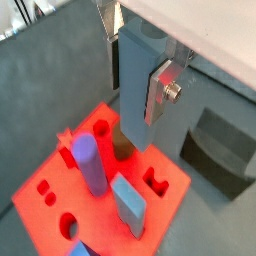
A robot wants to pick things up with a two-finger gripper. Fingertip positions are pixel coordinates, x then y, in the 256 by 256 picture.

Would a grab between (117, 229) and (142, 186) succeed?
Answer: Yes

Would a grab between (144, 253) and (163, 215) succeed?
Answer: No

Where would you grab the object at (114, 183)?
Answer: [[119, 222], [139, 190]]

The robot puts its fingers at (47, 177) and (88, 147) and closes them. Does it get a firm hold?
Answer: No

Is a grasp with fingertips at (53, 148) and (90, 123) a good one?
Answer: No

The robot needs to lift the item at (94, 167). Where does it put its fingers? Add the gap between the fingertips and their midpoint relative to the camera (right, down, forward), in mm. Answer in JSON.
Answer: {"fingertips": [[71, 173], [106, 149]], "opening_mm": 54, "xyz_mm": [-51, 35, 226]}

